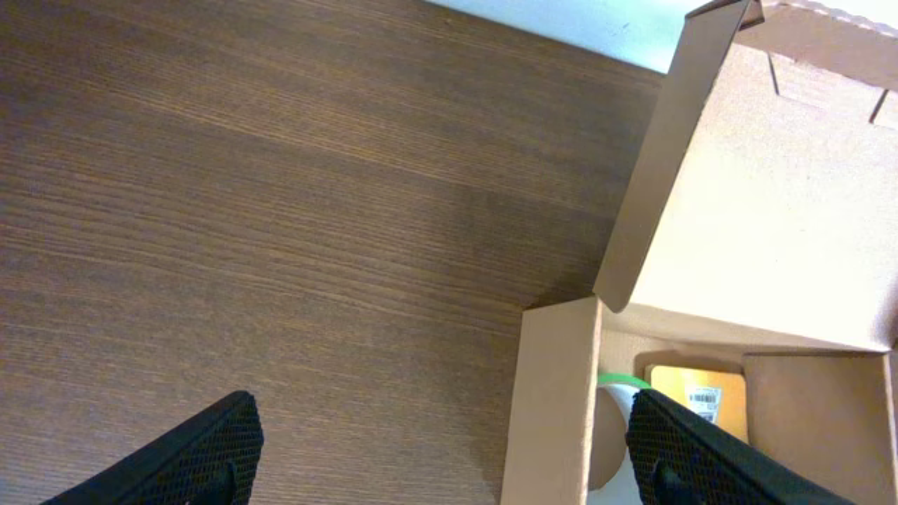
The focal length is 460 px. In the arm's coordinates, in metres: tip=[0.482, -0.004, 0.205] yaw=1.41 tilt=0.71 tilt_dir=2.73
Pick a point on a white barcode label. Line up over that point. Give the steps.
White barcode label: at (703, 397)
Spot straight below the gripper: (381, 377)
Gap right in the picture ≈ 0.231 m
Gap up in the picture ≈ -0.014 m
Picture right, in the arm's axes = (cos(yaw), sin(yaw)) = (cos(1.41), sin(1.41)) = (0.160, 0.987)
Picture up, in the arm's axes = (-sin(yaw), cos(yaw)) = (-0.987, 0.160)
Move = gap right × picture right + gap up × picture up = 0.231 × (0.160, 0.987) + (-0.014) × (-0.987, 0.160) = (0.051, 0.226) m
Goal = tip + move = (0.482, -0.004) + (0.051, 0.226) = (0.533, 0.222) m
Distance to move = √(0.051² + 0.226²) = 0.232 m
Lined up before moving (within 0.02 m)? 0.232 ≥ 0.02, so no
